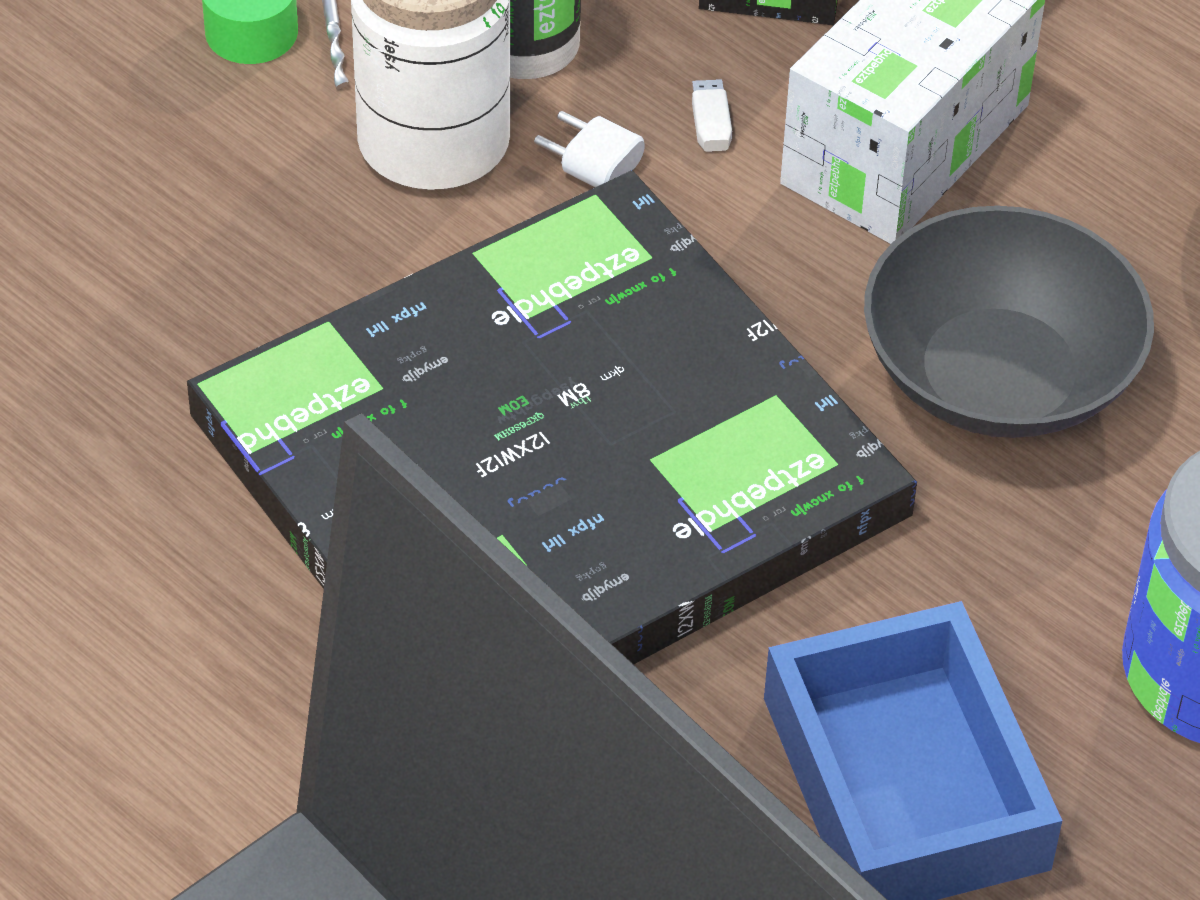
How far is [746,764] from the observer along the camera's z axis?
145.8cm

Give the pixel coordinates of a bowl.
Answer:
(1008, 320)

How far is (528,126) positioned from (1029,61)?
234mm

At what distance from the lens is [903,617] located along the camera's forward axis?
146.2cm

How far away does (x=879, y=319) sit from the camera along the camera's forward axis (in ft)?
5.16

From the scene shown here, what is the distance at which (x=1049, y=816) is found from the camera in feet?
4.60

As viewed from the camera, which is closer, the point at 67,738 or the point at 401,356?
the point at 67,738

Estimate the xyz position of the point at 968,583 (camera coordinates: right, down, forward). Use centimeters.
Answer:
(15.5, 5.6, 151.8)

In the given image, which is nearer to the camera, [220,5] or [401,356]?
[401,356]

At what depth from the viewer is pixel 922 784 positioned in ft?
4.76

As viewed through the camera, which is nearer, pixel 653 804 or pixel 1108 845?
pixel 653 804

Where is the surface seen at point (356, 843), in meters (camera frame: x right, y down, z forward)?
(-0.095, 0.153, 1.399)

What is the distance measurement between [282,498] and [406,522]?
9.74 inches

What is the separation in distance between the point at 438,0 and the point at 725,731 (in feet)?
1.14

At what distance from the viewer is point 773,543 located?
1.50m

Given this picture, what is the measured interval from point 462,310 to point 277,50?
0.664ft

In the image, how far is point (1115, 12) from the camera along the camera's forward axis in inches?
68.40

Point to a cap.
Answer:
(250, 28)

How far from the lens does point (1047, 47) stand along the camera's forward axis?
5.647 ft
